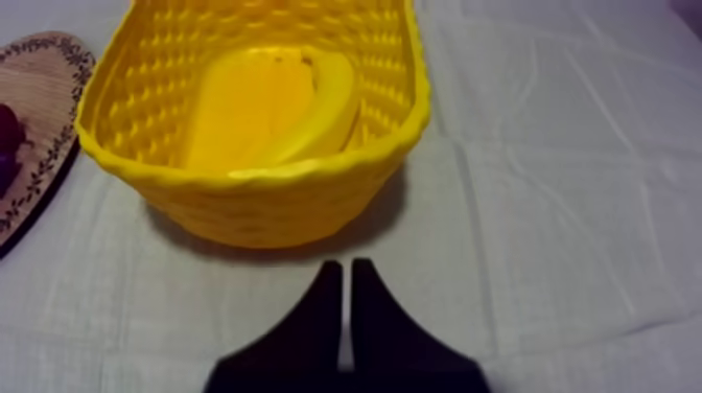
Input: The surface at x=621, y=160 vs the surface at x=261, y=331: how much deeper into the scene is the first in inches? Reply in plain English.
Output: 4.1in more distance.
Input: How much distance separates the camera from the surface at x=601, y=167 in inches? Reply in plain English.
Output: About 12.5in from the camera.
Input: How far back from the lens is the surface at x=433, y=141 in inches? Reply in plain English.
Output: About 12.2in from the camera.
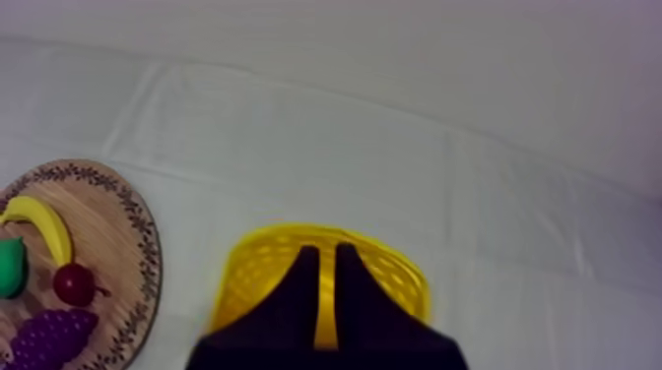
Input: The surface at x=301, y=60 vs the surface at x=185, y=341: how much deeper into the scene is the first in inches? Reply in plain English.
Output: 7.0in more distance.
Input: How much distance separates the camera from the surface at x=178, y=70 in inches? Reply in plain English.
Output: About 21.3in from the camera.
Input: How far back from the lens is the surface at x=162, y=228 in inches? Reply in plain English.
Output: About 16.4in from the camera.
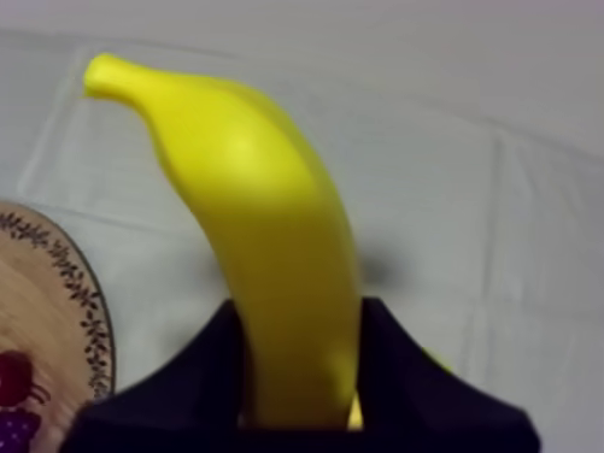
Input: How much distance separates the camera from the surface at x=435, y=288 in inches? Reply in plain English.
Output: About 16.4in from the camera.
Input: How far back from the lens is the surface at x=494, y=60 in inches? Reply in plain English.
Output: About 16.2in from the camera.
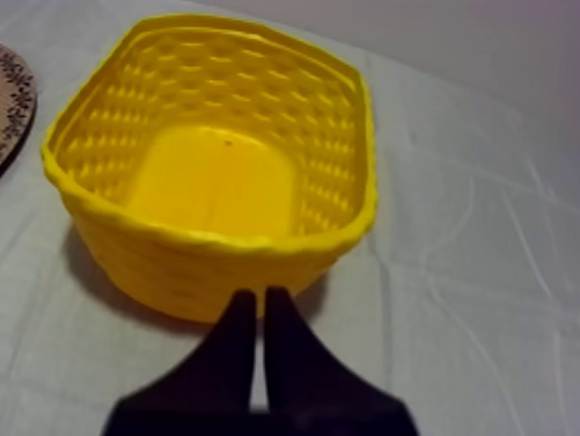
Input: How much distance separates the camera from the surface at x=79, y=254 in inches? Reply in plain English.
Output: About 11.1in from the camera.
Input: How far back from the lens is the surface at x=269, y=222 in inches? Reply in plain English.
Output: About 13.6in from the camera.
